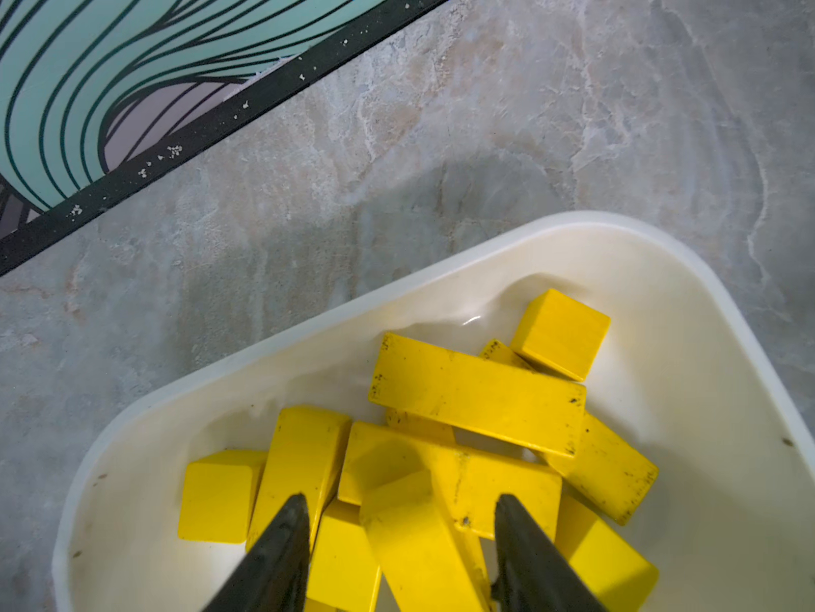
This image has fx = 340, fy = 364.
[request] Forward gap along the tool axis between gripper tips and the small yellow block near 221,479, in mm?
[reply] 41 millimetres along the approach axis.
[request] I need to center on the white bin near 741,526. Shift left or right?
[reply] I'm going with right.
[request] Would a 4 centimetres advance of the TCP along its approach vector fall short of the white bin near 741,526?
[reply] No
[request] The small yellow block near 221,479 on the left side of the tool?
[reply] Yes
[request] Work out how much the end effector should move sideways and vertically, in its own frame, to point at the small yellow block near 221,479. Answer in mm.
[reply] Shift 78 millimetres to the left and 41 millimetres down.
